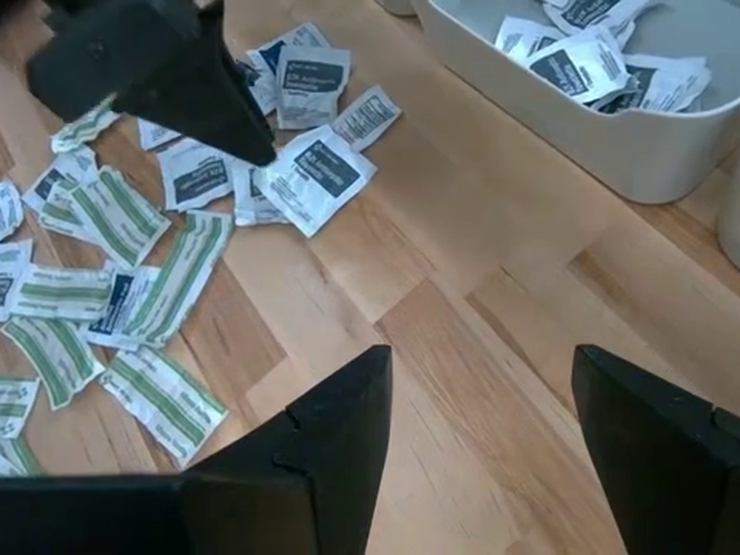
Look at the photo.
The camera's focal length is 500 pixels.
(1) Rotate the picture so its right edge becomes the top. Is the green-and-white strip sachet at column 171, row 403 now below or above the white sachet at column 315, row 68?
Solution: Below.
(2) In a coordinate system for this image where y increases upward, would the green-and-white strip sachet at column 171, row 403 get a higher y value than the green-striped bandage sachet at column 202, row 238?
Solution: No.
(3) Keeping the white sachet at column 315, row 68 visible while masking the green-and-white strip sachet at column 171, row 403, from which side of the image should a card slide in: right or left?
Solution: Left.
